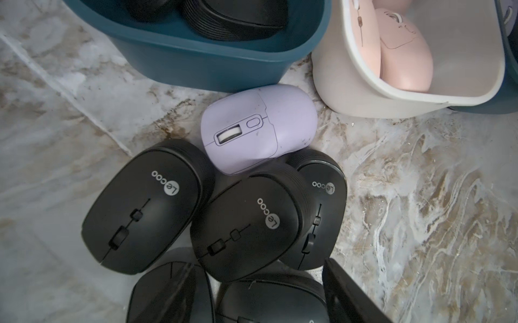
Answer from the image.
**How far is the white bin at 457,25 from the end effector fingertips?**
29.2 cm

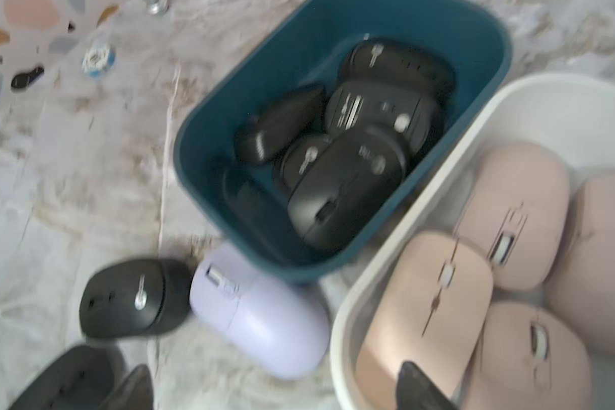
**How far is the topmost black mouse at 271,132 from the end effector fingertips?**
19.5 cm

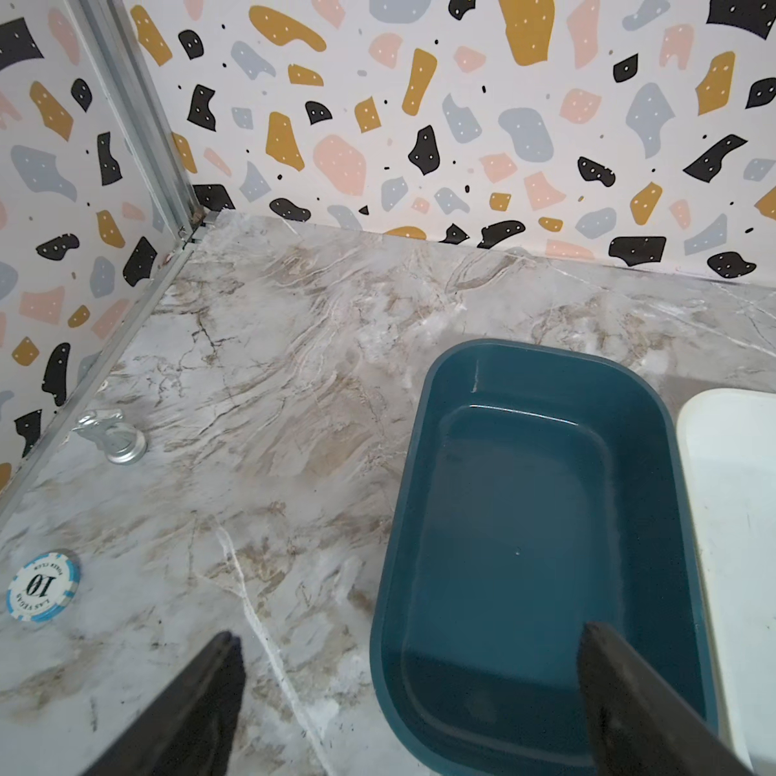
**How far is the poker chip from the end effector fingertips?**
30.3 cm

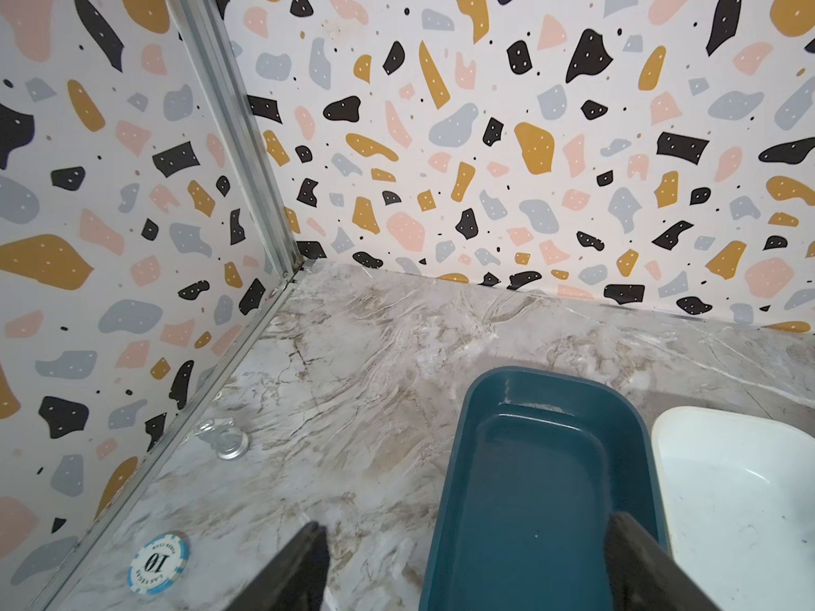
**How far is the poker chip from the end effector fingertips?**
33.7 cm

